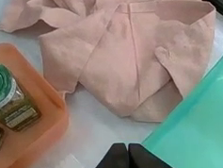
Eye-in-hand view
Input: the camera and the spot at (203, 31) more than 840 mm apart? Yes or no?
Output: No.
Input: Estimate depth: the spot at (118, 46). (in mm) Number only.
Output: 399
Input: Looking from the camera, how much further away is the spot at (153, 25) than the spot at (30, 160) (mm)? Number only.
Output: 73
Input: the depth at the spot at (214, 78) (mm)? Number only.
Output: 355
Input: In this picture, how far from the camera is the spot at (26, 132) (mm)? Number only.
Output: 381
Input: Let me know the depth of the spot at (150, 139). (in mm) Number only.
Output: 360
